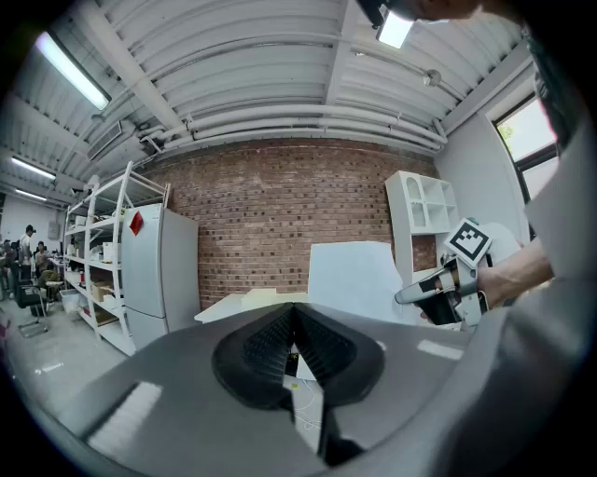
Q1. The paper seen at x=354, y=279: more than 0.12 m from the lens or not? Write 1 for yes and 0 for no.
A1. 1

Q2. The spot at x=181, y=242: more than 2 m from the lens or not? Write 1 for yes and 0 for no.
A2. 0

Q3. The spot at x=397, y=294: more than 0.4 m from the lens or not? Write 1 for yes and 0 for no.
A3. 0

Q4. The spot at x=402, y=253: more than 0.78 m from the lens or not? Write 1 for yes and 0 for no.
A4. 1

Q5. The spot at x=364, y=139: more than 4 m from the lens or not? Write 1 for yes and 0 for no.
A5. 0

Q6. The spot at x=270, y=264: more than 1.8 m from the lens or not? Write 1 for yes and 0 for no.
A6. 0

